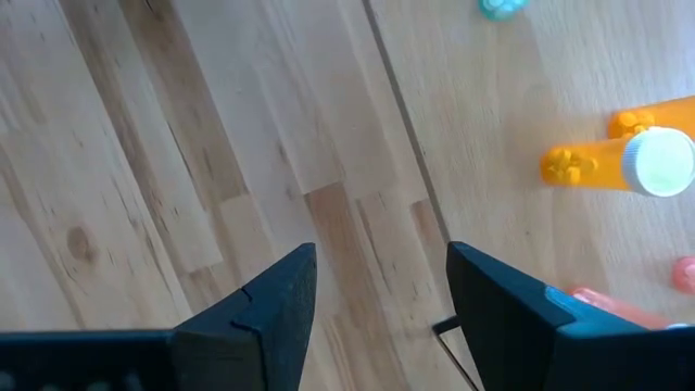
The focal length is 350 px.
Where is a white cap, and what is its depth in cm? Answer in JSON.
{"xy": [659, 150], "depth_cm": 13.3}
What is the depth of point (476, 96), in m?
0.185
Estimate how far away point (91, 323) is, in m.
0.308
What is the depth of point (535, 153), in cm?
19.1
